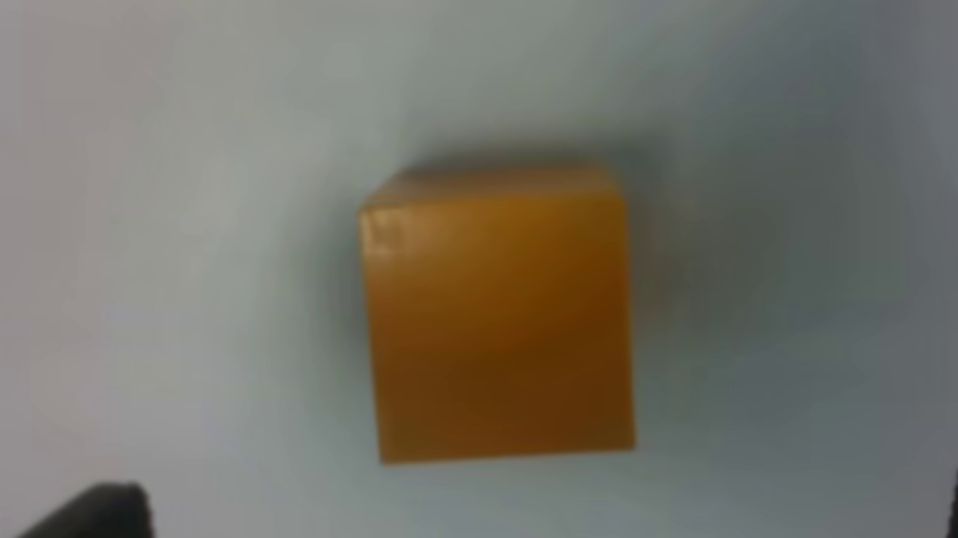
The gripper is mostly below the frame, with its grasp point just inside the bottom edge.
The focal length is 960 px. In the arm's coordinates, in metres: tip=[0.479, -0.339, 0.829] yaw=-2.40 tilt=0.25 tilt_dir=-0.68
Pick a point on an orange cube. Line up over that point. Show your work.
Orange cube: pixel (499, 314)
Where the gripper would land: (527, 449)
Error right in the image ≈ -0.004 m
Error up in the image ≈ 0.022 m
Image right, in the arm's axes = (cos(yaw), sin(yaw)) = (cos(-2.40), sin(-2.40)) = (-0.737, -0.675)
Image up, in the arm's axes = (-sin(yaw), cos(yaw)) = (0.675, -0.737)
Move = error right · image right + error up · image up = -0.004 · (-0.737, -0.675) + 0.022 · (0.675, -0.737) = (0.018, -0.014) m
Goal = tip + move = (0.479, -0.339) + (0.018, -0.014) = (0.497, -0.353) m
Distance to move = √(0.018² + (-0.014)²) = 0.023 m
Lined up already (within 0.02 m)? 0.023 ≥ 0.02, so no
